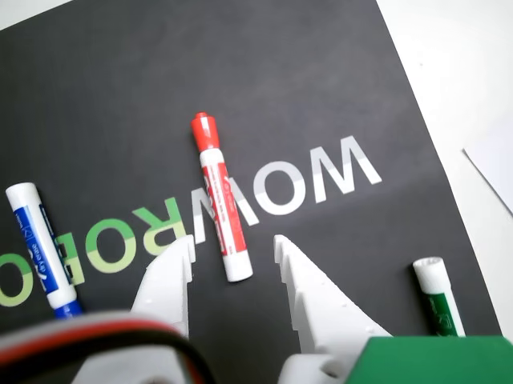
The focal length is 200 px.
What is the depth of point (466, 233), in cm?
16.7
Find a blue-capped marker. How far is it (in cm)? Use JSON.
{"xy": [40, 248], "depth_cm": 16.3}
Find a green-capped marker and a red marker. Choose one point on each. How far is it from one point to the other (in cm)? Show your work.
Green-capped marker: at (438, 294), depth ≈ 15.1 cm
Red marker: at (220, 200), depth ≈ 16.3 cm
Gap in the image plane ≈ 18.4 cm
Depth gap = 16.3 − 15.1 = 1.2 cm
Distance = √(gap in the image plane² + depth gap²) = √(18.4² + 1.2²) = 18.4 cm
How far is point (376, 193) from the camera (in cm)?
17.4
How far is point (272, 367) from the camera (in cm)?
16.3
